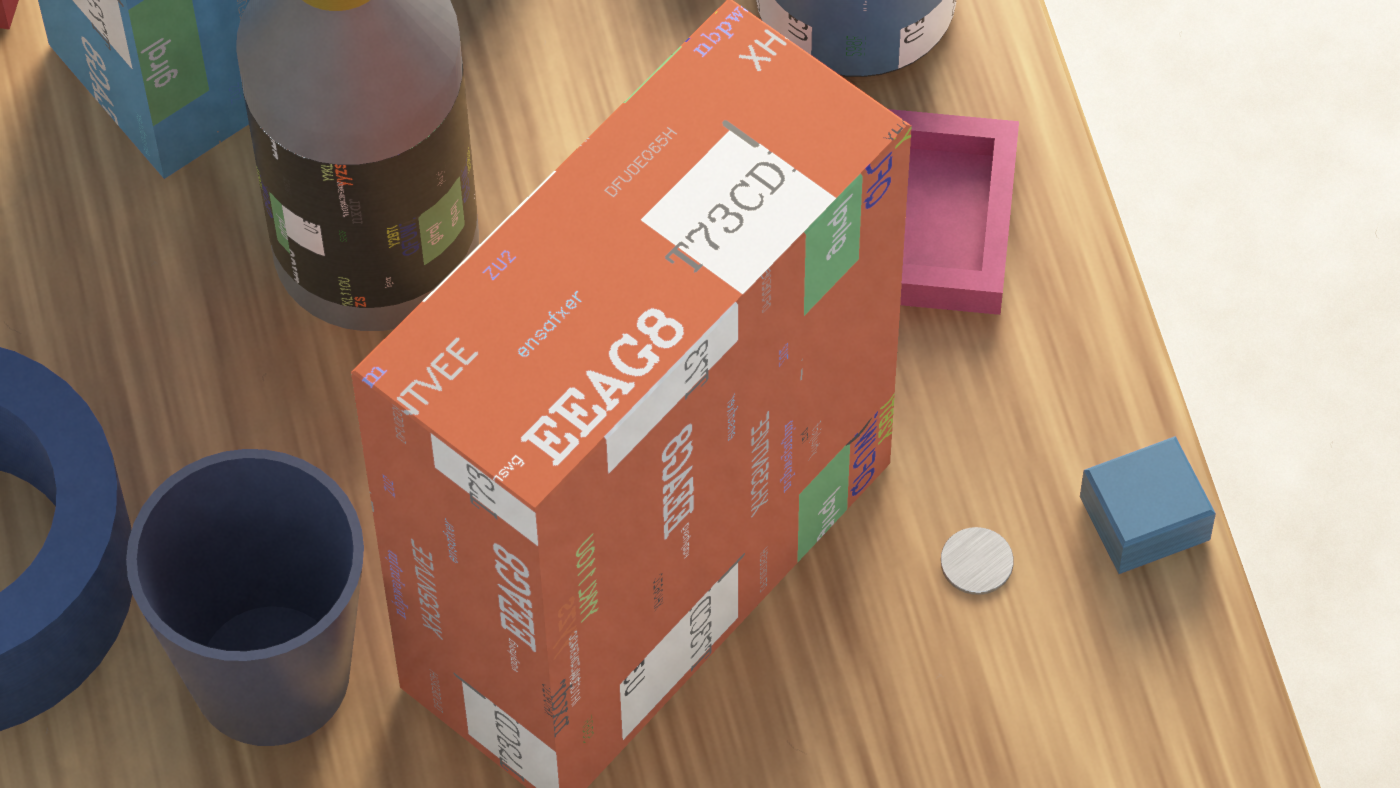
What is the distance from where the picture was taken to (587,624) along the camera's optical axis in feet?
4.117

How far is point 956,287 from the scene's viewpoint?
1412 mm

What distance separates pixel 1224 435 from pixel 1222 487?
0.094ft

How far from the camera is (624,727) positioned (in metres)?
1.339

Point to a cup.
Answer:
(251,589)

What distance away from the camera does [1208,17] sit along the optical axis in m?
2.315

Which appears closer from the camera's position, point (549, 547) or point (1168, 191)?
point (549, 547)

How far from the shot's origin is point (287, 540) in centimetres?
134.0

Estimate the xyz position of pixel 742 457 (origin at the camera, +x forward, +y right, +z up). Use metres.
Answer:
(1.277, 0.012, -0.018)

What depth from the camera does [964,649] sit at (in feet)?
4.483

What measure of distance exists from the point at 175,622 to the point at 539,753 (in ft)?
0.383

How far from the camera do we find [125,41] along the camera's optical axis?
4.552ft

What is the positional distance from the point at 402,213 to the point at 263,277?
3.35 inches

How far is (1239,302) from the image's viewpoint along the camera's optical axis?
2233mm

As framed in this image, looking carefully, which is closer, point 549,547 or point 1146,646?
point 549,547

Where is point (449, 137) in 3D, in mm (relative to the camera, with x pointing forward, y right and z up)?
(1353, -75, 77)

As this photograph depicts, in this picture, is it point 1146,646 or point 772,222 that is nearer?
point 772,222

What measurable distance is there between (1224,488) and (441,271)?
85.0cm

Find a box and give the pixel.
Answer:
(639, 400)
